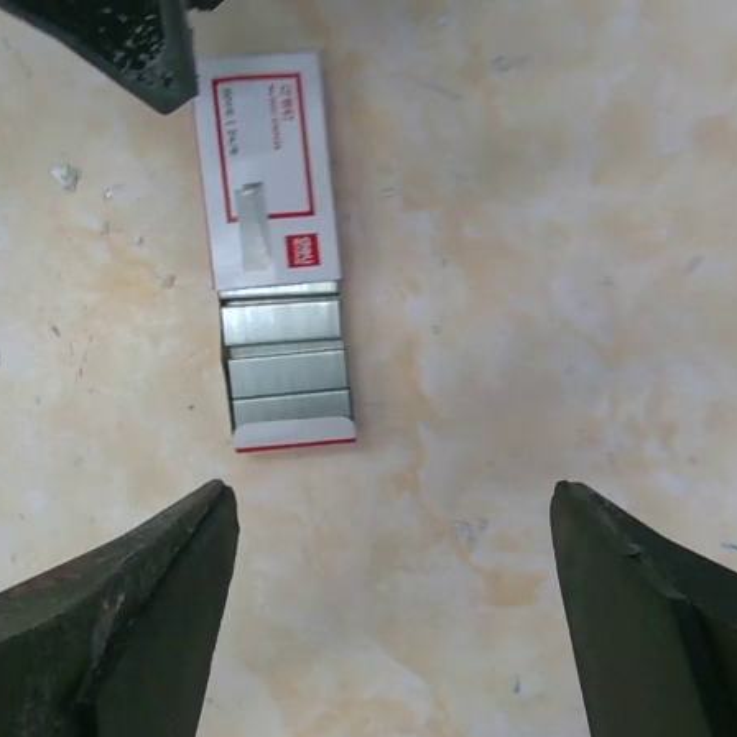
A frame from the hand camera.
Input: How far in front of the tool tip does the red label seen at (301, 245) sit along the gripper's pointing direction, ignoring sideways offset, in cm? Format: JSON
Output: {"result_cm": 9.6}
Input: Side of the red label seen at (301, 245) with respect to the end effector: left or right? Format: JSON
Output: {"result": "left"}
